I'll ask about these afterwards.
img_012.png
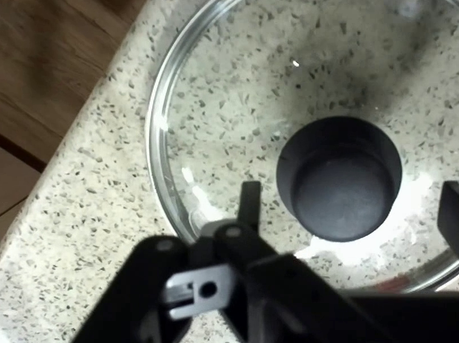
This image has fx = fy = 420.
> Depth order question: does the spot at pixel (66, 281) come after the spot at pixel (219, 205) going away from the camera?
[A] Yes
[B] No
A
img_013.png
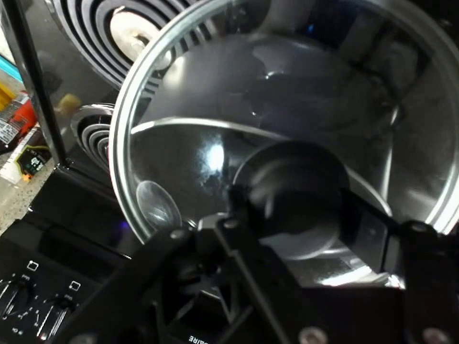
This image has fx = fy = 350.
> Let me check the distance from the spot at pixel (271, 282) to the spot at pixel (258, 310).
9 millimetres
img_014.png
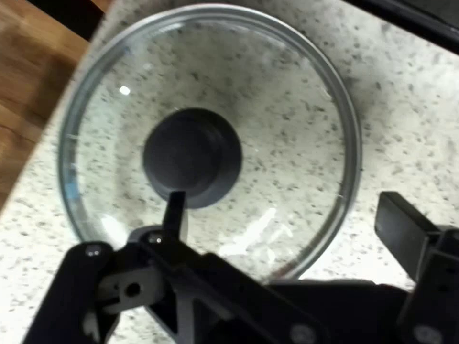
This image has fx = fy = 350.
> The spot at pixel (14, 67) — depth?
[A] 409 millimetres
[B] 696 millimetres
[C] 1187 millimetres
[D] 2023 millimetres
C
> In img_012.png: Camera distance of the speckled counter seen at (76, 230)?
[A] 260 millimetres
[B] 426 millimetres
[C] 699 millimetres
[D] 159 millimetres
A
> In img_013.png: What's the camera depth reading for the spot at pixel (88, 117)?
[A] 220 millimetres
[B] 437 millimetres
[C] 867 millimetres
B
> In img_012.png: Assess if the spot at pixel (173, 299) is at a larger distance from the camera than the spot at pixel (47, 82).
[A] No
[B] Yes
A
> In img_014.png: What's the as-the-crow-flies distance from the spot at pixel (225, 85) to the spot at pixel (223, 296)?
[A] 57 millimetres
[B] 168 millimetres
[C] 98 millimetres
B
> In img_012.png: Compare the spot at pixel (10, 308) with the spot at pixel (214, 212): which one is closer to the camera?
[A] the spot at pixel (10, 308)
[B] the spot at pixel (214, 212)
B
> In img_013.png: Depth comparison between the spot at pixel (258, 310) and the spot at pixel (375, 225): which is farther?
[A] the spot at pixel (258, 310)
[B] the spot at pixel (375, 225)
B
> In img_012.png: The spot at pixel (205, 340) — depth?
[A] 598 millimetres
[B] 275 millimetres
B
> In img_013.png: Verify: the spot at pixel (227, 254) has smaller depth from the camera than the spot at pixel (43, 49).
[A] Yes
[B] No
A
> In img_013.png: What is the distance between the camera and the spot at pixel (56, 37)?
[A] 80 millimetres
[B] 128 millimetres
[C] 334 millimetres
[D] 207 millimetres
C
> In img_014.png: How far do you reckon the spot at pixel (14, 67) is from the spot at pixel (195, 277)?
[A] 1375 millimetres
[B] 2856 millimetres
A
